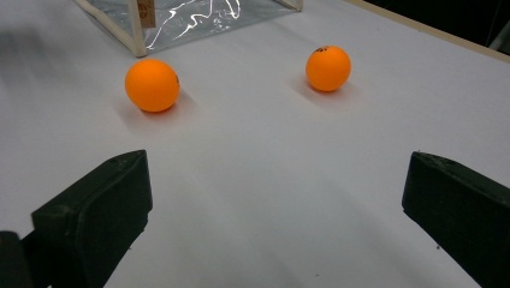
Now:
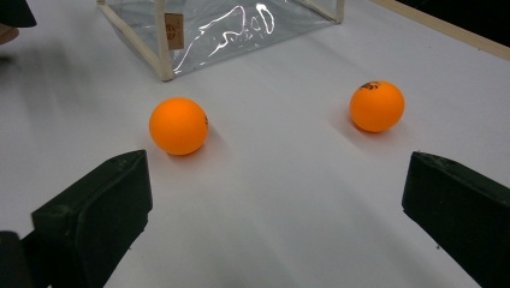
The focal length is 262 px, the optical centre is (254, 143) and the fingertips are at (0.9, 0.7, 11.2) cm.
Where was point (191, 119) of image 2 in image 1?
[163, 78]
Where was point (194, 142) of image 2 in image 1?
[166, 99]
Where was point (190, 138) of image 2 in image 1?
[163, 96]
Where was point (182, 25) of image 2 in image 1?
[153, 5]
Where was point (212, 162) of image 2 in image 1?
[184, 117]
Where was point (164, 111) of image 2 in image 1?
[138, 70]
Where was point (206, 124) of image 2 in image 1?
[177, 83]
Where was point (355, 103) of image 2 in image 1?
[309, 66]
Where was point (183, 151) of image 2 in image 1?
[157, 108]
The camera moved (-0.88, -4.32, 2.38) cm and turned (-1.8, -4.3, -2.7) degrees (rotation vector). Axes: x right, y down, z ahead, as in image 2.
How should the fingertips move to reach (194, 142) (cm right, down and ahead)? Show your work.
In image 1: (166, 99)
Lens distortion: small
Without the rotation = (166, 99) rotated by (1.8, 4.3, 2.7) degrees = (189, 88)
Parallax in y = 88 - 142 = -54 px
Pixels from centre = 88 - 143 = -55 px
Depth = (focal length * move down - pixels from centre * move ahead) / parallax = (262 * (-4.32) - (-55) * 2.38) / (-54) = (-1131.84 - (-130.9)) / (-54) = -1000.94 / (-54) = 18.5 cm
Right of the camera = (x - centre x) * depth / focal length = (194 - 254) * 18.5 / 262 = -4.2 cm
Down from the camera = (y - centre y) * depth / focal length = (142 - 143) * 18.5 / 262 = -0.1 cm
From the fingertips = (right, down, depth) - fingertips = (-4.2, -0.1, 18.5) - (0.9, 0.7, 11.2) = (-5.1, -0.8, 7.3) cm
Is that point where the fingertips would close? no
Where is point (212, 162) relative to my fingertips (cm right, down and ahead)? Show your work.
In image 1: (184, 117)
Lens distortion: small
Without the rotation = (184, 117) rotated by (1.8, 4.3, 2.7) degrees = (206, 106)
Parallax in y = 106 - 162 = -56 px
Pixels from centre = 106 - 143 = -37 px
Depth = (focal length * move down - pixels from centre * move ahead) / parallax = (262 * (-4.32) - (-37) * 2.38) / (-56) = (-1131.84 - (-88.06)) / (-56) = -1043.78 / (-56) = 18.6 cm
Right of the camera = (x - centre x) * depth / focal length = (212 - 254) * 18.6 / 262 = -3.0 cm
Down from the camera = (y - centre y) * depth / focal length = (162 - 143) * 18.6 / 262 = 1.3 cm
From the fingertips = (right, down, depth) - fingertips = (-3.0, 1.3, 18.6) - (0.9, 0.7, 11.2) = (-3.9, 0.6, 7.4) cm
Is that point where the fingertips would close? no
